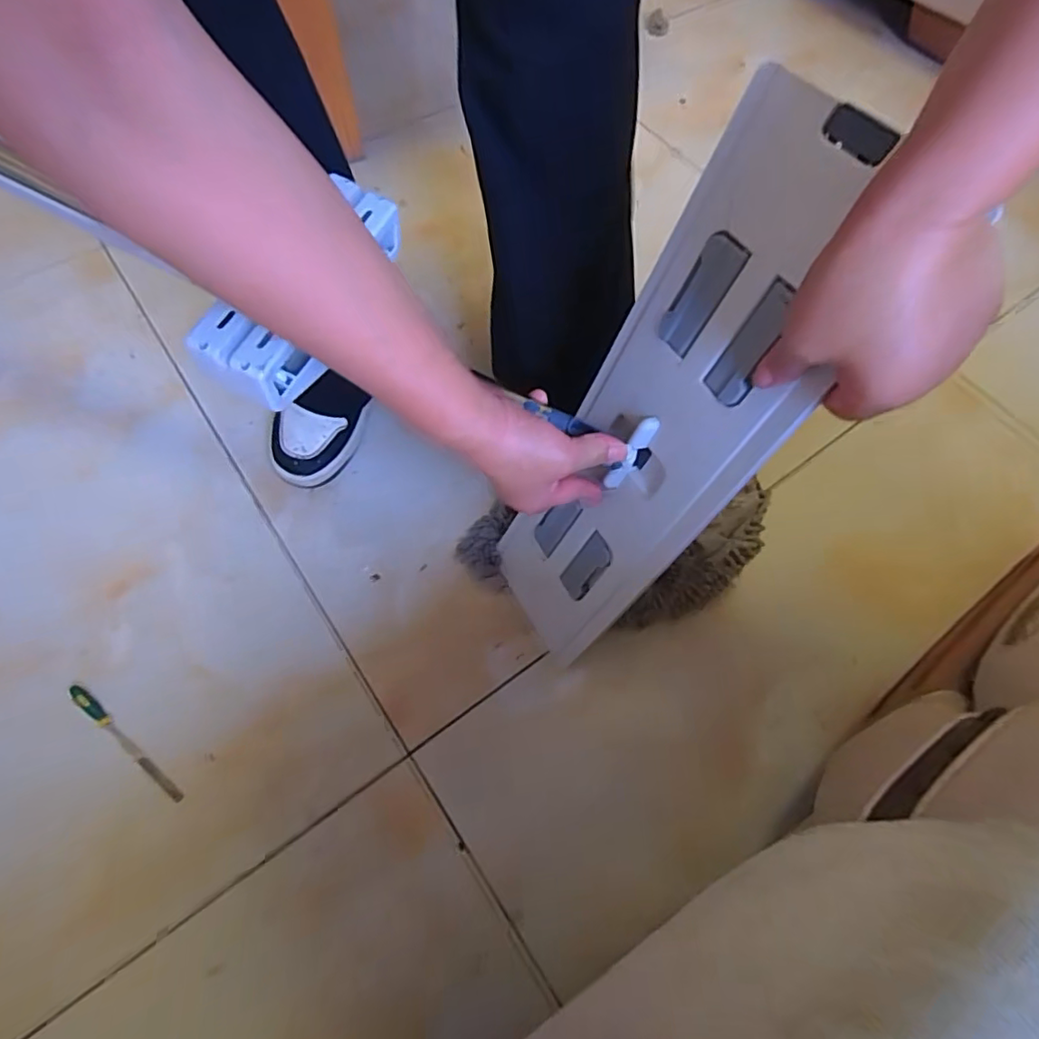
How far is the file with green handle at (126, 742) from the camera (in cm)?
52.8
